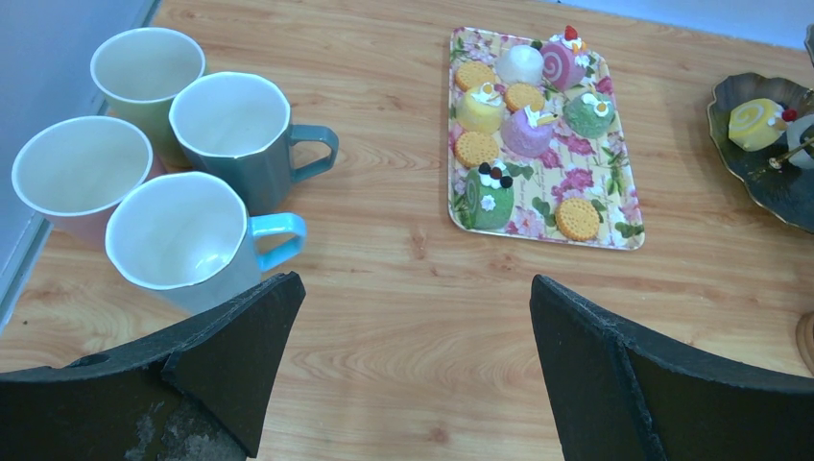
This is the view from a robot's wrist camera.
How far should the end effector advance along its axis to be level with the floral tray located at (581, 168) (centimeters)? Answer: approx. 27.9 cm
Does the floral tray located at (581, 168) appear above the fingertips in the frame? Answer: yes
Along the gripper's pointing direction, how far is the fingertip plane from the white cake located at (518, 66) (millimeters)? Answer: approx. 393 mm
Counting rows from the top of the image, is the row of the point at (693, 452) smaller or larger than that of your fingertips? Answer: larger
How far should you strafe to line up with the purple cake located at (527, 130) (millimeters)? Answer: right 123 mm
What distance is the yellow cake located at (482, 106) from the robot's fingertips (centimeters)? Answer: approx. 35.2 cm
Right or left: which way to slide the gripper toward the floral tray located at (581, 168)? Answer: right
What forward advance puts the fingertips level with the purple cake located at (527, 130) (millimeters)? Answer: approx. 291 mm
